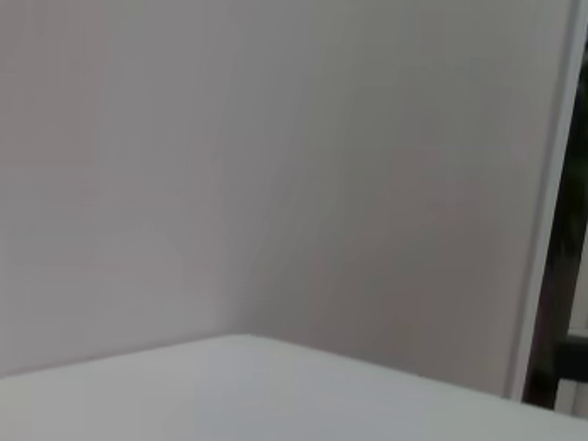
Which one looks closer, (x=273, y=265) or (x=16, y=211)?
(x=16, y=211)

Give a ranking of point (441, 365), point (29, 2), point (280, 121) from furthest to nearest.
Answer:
point (441, 365) > point (280, 121) > point (29, 2)

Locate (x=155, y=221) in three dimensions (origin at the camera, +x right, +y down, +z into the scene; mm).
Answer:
(-94, 1, 702)

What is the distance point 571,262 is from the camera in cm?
222.1

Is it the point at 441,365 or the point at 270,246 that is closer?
the point at 270,246

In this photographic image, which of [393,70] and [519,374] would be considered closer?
[393,70]

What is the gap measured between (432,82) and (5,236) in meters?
0.52

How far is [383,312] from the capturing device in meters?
1.00

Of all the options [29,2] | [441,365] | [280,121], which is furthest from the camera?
[441,365]

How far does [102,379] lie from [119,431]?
0.10m

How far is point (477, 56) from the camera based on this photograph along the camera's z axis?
3.501ft

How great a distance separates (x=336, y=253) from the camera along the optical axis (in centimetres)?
90.9

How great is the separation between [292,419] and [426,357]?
555 mm

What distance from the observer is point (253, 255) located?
0.80 m

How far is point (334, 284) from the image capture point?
3.003 feet

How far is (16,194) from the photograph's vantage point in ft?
1.97

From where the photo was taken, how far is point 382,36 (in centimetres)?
90.8

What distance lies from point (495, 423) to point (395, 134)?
409 millimetres

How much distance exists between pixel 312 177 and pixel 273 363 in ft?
0.69

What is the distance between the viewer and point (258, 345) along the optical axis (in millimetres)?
748

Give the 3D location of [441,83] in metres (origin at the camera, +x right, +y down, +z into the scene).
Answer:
(0.144, -0.133, 1.013)

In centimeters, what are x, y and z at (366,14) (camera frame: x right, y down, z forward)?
(6.2, -17.4, 88.1)

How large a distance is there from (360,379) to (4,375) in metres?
0.22
